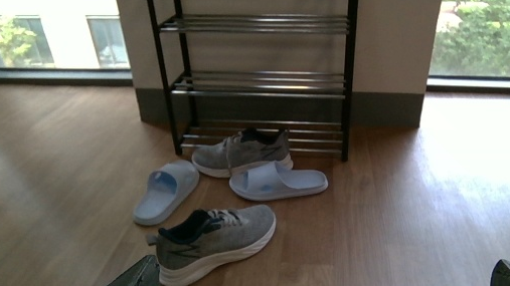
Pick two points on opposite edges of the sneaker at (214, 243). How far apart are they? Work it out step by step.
Real span ≈ 11.5 cm
Endpoints: (199, 210), (224, 263)
Span in pixels = √((224 − 199)² + (263 − 210)²) = 59 px
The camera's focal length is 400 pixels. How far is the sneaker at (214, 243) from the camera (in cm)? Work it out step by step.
Depth = focal length × real span ÷ span in pixels = 400 × 11.5 ÷ 59 = 78.0 cm
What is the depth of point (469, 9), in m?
1.637
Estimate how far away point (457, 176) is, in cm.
108.7
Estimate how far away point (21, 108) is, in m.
1.528
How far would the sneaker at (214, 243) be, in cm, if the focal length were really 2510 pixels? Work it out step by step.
Depth = focal length × real span ÷ span in pixels = 2510 × 11.5 ÷ 59 = 489.2 cm
